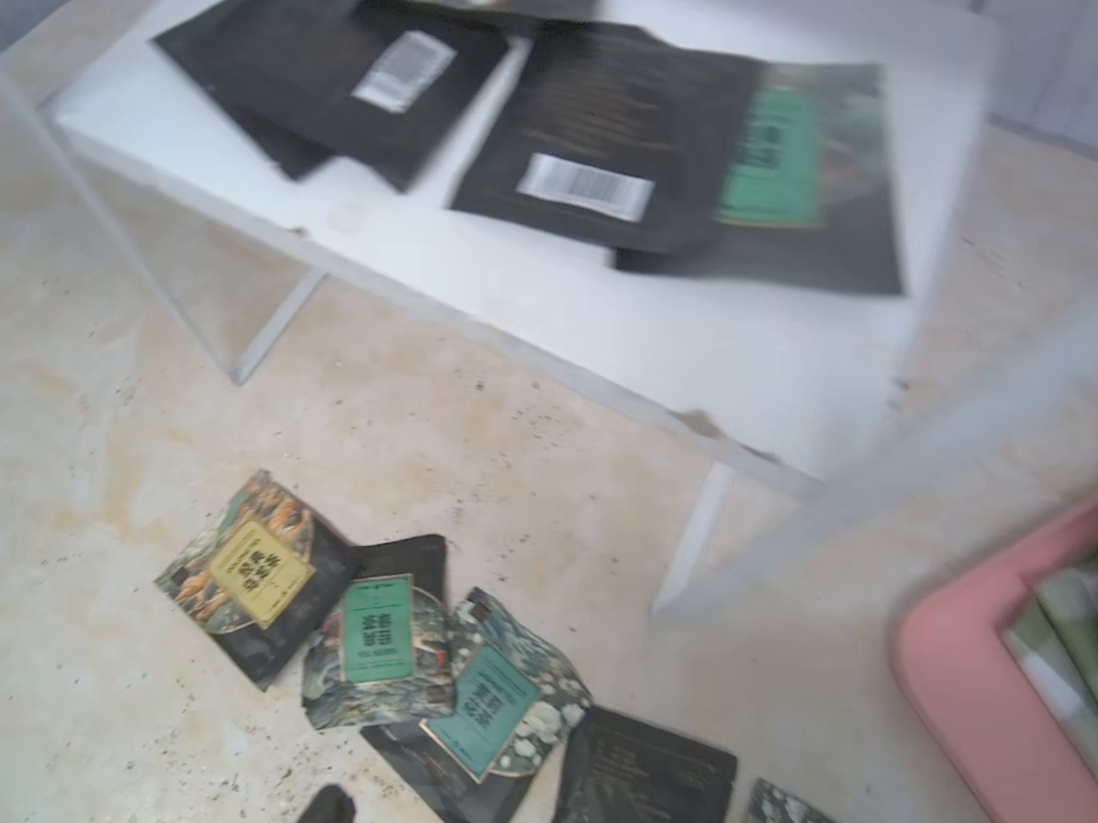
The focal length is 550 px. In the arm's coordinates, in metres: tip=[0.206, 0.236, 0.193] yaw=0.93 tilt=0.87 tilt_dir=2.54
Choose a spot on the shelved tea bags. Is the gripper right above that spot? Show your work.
Shelved tea bags: pixel (549, 124)
Spot straight below the gripper: (494, 759)
Offset right in the image ~ 0.022 m
Offset up in the image ~ 0.180 m
Image right, in the arm's axes = (cos(yaw), sin(yaw)) = (cos(0.93), sin(0.93)) = (0.598, 0.802)
Image up, in the arm's axes = (-sin(yaw), cos(yaw)) = (-0.802, 0.598)
Move = offset right * image right + offset up * image up = 0.022 * (0.598, 0.802) + 0.180 * (-0.802, 0.598) = (-0.131, 0.125) m
Target = tip + move = (0.206, 0.236) + (-0.131, 0.125) = (0.075, 0.361) m
Length of the move = sqrt((-0.131)**2 + 0.125**2) = 0.181 m
Lined up (within 0.02 m)? 0.181 >= 0.02, so no
